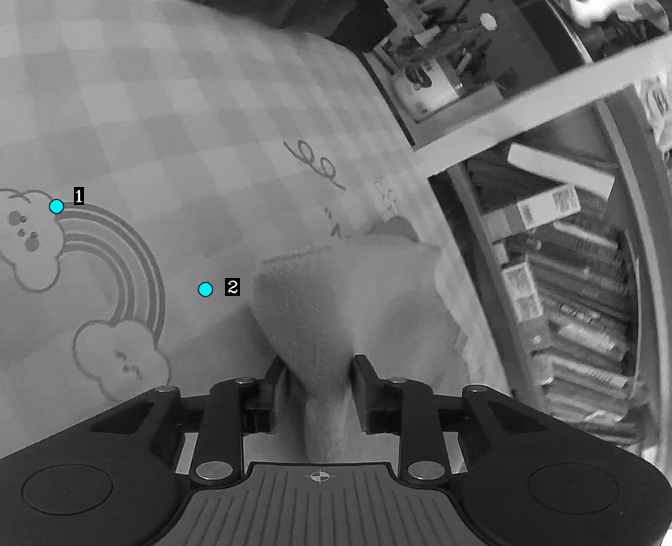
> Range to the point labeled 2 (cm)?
14.3 cm
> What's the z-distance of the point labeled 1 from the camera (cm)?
9.9 cm
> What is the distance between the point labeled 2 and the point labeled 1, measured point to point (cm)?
7.0 cm
